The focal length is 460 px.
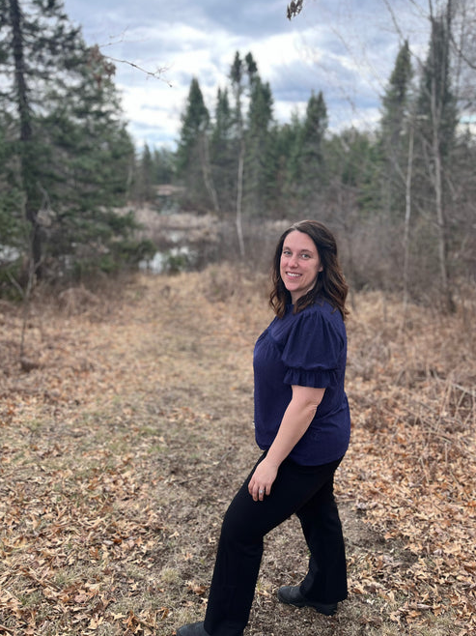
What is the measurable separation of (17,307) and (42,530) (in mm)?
7590

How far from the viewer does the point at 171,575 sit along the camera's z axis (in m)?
2.94

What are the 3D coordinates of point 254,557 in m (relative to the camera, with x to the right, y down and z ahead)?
(0.08, 1.12, 2.13)

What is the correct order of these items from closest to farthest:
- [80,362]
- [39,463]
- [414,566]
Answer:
[414,566] < [39,463] < [80,362]

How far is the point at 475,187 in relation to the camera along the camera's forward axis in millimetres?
11104

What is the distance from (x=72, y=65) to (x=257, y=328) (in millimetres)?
7740

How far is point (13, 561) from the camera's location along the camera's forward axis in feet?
9.42

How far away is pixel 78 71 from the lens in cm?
1124

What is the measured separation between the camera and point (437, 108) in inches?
363

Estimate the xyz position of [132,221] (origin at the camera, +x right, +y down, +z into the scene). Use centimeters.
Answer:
(-320, -292, 1388)

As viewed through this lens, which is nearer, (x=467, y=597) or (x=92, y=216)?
(x=467, y=597)

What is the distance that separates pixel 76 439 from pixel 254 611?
270 centimetres

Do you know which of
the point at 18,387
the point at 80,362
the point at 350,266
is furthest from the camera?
the point at 350,266

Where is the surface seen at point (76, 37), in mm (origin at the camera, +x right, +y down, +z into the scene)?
(-3820, -6643, 10876)

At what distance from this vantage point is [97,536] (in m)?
3.23

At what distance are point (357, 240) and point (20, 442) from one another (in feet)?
38.9

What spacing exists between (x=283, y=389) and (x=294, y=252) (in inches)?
24.6

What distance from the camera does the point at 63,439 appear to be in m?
4.64

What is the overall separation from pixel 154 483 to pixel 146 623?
1526 millimetres

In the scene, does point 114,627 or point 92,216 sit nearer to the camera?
point 114,627

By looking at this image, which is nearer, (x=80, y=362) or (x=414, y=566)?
(x=414, y=566)

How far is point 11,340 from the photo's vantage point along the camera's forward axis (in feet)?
24.0

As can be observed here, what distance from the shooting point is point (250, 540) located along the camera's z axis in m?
2.09
